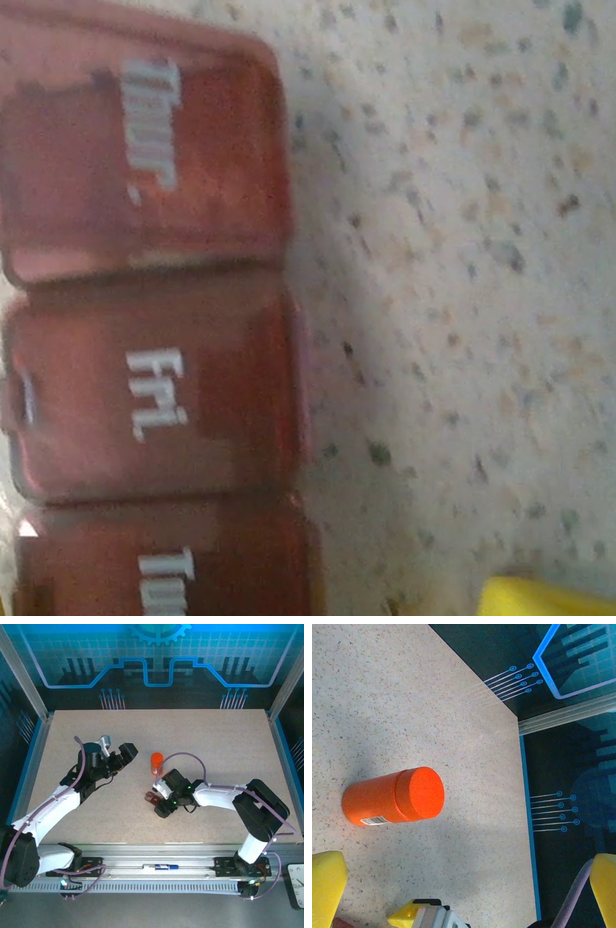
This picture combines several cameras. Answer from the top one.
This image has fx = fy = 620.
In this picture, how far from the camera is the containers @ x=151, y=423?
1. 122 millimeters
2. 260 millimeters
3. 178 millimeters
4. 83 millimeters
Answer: 4
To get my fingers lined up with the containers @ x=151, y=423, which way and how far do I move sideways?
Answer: left 12 millimeters
